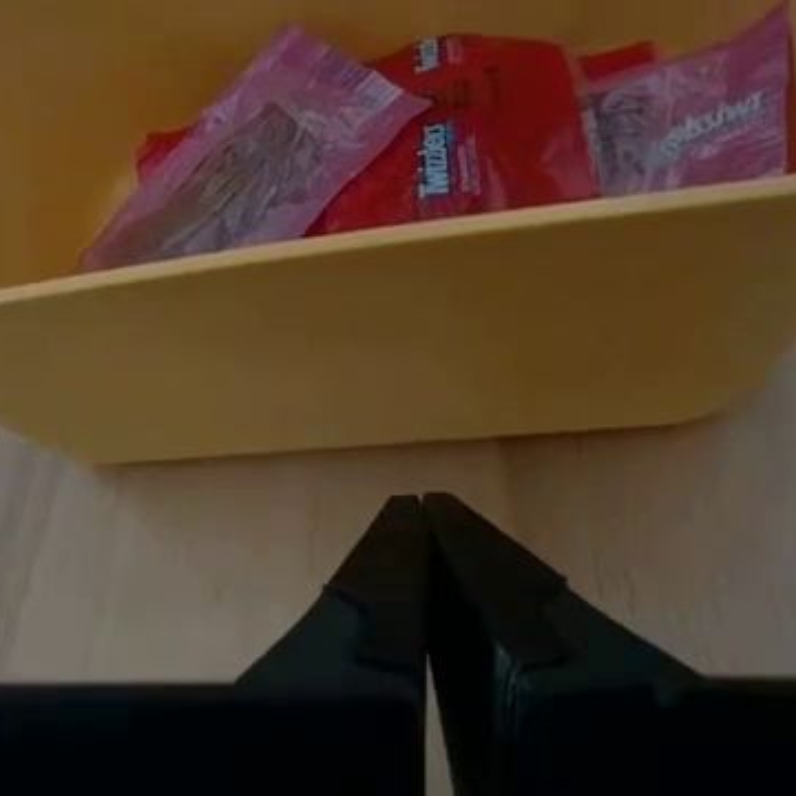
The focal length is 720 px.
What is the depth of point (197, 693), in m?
0.035
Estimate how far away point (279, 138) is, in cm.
18.1
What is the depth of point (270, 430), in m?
0.149
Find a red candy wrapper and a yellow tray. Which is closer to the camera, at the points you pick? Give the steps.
Red candy wrapper: pixel (686, 118), depth ≈ 15.2 cm
Yellow tray: pixel (584, 317), depth ≈ 10.1 cm
Comparison: 10.1 < 15.2
Answer: yellow tray
